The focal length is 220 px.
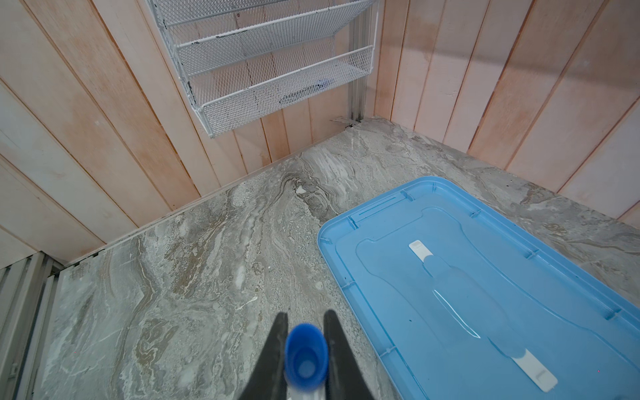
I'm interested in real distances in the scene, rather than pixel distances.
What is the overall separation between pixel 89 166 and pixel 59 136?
5.5cm

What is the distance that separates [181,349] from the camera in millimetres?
263

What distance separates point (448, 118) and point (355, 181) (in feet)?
0.726

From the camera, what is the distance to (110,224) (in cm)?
44.6

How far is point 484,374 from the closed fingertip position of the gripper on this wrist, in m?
0.231

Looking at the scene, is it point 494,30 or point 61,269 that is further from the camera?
point 61,269

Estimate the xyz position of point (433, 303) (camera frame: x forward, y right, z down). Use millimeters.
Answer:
(255, 148, 116)

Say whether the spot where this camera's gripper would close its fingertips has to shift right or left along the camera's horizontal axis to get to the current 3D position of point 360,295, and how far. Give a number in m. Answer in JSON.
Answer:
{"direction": "right", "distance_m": 0.070}

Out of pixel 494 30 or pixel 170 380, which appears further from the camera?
pixel 494 30

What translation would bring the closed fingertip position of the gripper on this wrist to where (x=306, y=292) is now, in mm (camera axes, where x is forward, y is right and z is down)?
(195, 4, 67)

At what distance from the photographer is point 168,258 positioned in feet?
1.167

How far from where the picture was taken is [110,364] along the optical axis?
0.856 ft

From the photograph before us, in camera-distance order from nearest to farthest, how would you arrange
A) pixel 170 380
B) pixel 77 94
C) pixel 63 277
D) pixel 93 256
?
pixel 170 380, pixel 77 94, pixel 63 277, pixel 93 256

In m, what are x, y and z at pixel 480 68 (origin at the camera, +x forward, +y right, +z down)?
(0.364, 0.289, -0.195)

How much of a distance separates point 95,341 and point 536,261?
558 millimetres

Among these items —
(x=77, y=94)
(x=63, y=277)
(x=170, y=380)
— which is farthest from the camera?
(x=63, y=277)

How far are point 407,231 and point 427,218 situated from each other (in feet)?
0.134

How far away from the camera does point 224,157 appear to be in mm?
505

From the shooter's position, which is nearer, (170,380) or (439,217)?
(170,380)

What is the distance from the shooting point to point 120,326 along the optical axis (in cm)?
29.1

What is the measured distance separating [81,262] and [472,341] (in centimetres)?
56.7

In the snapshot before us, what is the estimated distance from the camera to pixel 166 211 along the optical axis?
49.4 cm

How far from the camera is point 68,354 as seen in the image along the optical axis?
0.902 feet

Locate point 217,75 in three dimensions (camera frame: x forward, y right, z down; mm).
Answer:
(392, -152, -198)

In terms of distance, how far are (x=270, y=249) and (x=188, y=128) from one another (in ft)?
0.920

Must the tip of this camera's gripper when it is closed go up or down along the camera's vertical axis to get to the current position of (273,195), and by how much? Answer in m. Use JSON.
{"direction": "up", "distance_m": 0.052}

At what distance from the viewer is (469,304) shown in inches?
9.82
